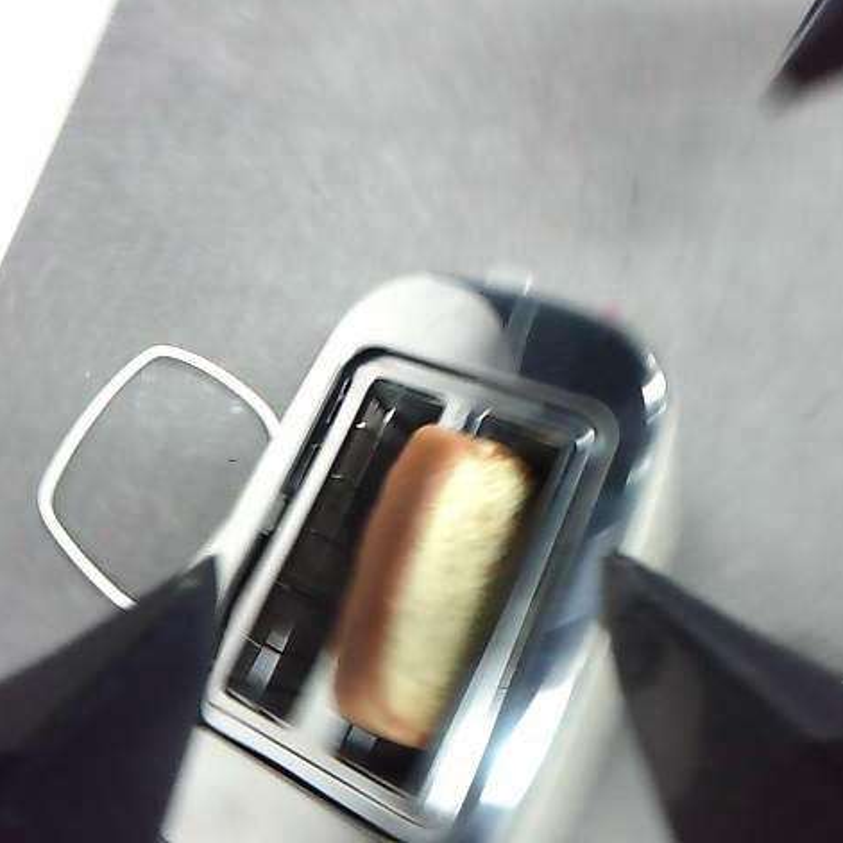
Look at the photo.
In this wrist-cam shot, is the toaster right of the fingers?
Yes.
how much further does the gripper need to advance to be level with the toaster
(Unit: centimetres)
20.2 cm.
